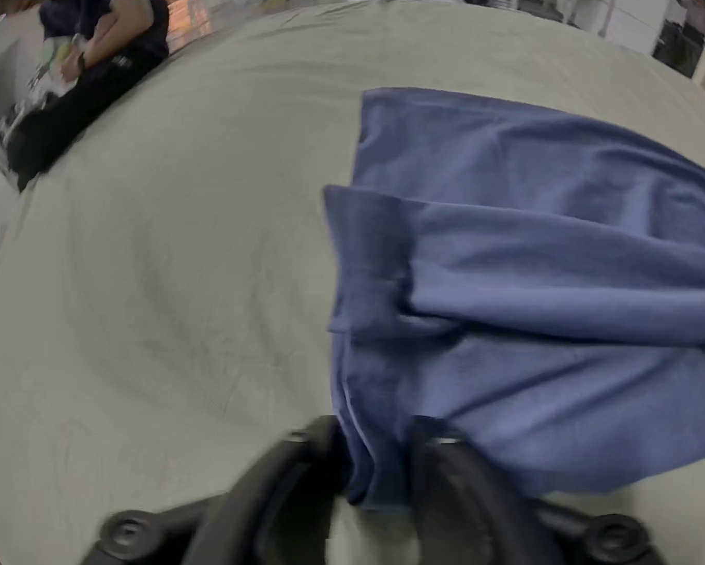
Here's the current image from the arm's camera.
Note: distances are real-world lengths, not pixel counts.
point <158, 74> to point <492, 241> straight line: 73 centimetres
point <411, 338> to point <163, 177> straight line: 23 centimetres
point <333, 151> to point <267, 116> straight line: 9 centimetres
nearer the camera, point <333, 151> or point <158, 74>: point <333, 151>
closer to viewer point <163, 177> vs point <170, 482>: point <170, 482>
farther from viewpoint point <267, 116> vs point <411, 338>: point <267, 116>
point <492, 241> distance to camera: 13 centimetres
